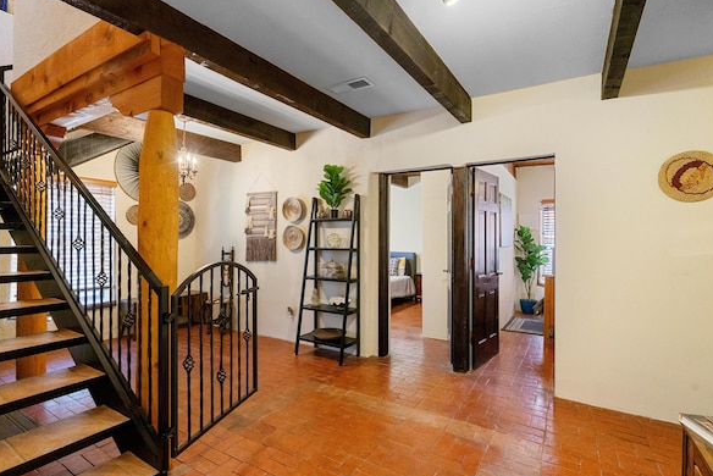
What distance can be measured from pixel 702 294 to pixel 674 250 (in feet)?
1.16

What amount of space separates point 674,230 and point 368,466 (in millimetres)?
2776

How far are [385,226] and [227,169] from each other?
277 centimetres

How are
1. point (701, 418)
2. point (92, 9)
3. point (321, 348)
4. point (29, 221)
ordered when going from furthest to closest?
point (321, 348)
point (29, 221)
point (92, 9)
point (701, 418)

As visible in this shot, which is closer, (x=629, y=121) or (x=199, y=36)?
(x=199, y=36)

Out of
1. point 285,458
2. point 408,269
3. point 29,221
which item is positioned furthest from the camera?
point 408,269

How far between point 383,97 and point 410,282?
505 cm

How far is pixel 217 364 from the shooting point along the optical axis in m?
3.85

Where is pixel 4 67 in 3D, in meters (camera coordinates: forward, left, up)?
(3.35, 3.33, 1.61)

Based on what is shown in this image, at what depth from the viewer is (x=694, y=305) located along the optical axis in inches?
106

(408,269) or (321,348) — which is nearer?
(321,348)

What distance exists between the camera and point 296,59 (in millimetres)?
2751

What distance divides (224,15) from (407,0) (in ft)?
3.60

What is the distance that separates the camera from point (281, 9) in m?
2.15

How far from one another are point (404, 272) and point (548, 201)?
3240mm

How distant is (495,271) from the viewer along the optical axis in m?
4.29

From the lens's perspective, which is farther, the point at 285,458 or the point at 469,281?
the point at 469,281

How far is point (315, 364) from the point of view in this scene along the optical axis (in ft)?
12.7

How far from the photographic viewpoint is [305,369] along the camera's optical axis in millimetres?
3709

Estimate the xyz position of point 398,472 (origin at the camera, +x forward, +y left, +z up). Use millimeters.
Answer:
(2066, -243, -1370)

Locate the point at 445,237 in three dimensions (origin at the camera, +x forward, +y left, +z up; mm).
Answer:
(4956, -1204, 3)

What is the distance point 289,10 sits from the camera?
2.16 metres

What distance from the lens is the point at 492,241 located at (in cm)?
423
